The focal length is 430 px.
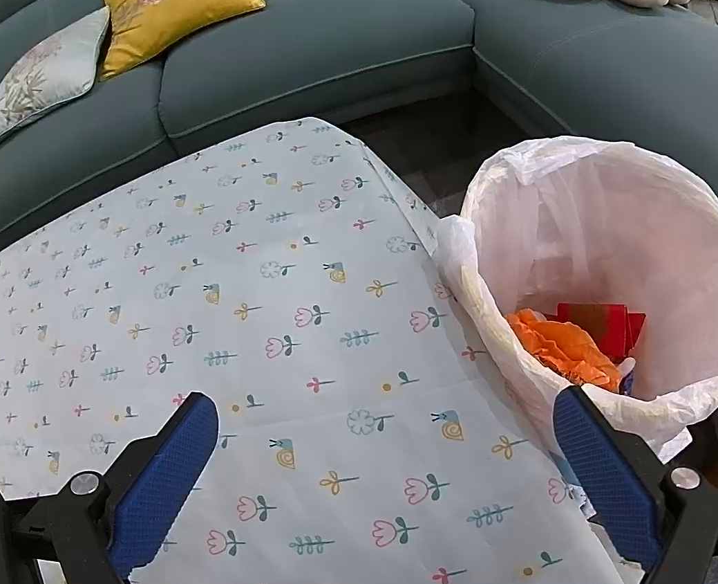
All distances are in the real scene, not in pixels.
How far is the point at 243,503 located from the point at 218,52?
0.826 m

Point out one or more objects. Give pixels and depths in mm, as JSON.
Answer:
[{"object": "floral tablecloth", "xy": [215, 303], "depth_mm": 308}, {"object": "teal corner sofa", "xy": [311, 40], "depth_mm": 729}]

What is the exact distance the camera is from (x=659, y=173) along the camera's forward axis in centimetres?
29.2

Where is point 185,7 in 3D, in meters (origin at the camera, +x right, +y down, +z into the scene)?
(-0.409, -0.637, 0.756)

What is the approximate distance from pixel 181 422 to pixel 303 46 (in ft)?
2.682

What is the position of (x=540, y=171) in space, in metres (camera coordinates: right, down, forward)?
(0.148, -0.098, 0.317)

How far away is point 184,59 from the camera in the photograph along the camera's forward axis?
2.480 ft

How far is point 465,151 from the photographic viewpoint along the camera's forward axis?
1040mm

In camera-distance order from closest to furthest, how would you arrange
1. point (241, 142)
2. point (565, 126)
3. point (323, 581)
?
point (323, 581) < point (241, 142) < point (565, 126)

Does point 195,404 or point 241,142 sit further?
point 241,142

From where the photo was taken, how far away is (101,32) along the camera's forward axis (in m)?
0.818

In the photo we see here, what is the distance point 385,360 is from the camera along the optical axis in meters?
0.262

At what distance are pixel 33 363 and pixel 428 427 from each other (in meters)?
0.345

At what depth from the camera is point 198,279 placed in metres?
0.326

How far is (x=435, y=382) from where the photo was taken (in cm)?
24.8

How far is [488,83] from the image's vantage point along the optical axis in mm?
833

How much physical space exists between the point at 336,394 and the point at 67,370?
0.235 metres

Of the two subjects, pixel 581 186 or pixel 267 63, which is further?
pixel 267 63
